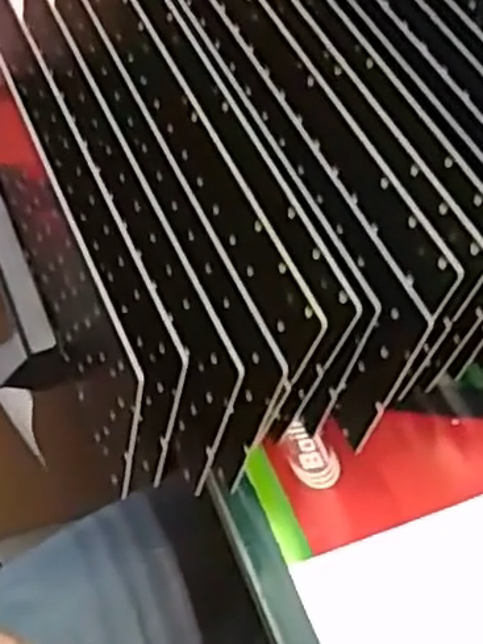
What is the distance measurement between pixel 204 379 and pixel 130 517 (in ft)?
0.881

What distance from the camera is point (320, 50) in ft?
1.393

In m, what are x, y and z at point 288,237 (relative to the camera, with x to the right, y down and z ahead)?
(0.019, -0.034, 0.358)

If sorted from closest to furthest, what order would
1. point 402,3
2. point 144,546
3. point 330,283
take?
point 330,283 → point 402,3 → point 144,546

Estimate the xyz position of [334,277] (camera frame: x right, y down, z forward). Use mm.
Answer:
(37, -17, 350)

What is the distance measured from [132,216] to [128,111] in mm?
62

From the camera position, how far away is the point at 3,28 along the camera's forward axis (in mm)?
446

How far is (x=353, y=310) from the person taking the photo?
0.340 metres

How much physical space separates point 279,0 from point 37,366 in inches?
8.65

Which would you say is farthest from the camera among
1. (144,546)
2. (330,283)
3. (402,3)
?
(144,546)

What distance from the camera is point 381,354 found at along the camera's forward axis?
360 millimetres

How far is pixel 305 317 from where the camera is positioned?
1.117 ft

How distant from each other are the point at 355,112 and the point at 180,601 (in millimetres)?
320

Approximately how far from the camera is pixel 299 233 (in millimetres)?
360

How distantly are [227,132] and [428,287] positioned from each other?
0.385 feet

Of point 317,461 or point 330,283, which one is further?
point 317,461

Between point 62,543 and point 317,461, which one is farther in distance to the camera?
point 62,543

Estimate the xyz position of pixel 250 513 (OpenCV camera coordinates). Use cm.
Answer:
(0.4, 8.9, 40.3)

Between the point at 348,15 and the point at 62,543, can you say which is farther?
the point at 62,543

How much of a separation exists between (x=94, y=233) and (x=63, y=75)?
0.102 metres

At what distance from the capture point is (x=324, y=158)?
0.390 metres

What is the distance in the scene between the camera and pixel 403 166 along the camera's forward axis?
0.384 meters

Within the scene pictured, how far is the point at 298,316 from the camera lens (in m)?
0.344
